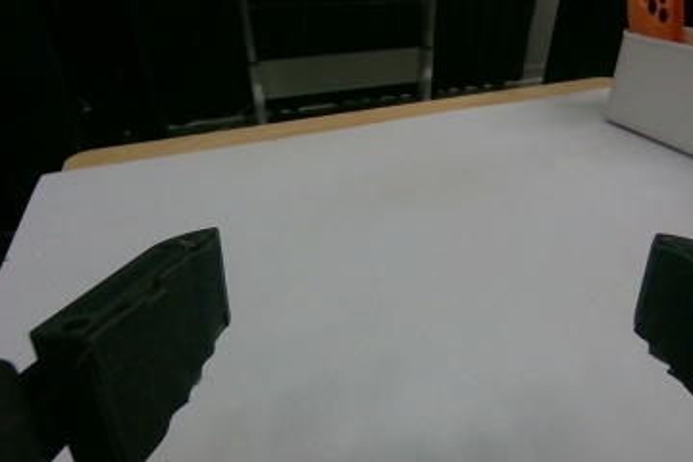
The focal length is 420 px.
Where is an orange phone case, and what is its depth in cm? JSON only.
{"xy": [655, 24], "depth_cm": 43.1}
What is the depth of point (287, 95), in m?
1.772
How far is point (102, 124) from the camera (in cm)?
164.6
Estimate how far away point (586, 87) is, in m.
0.639
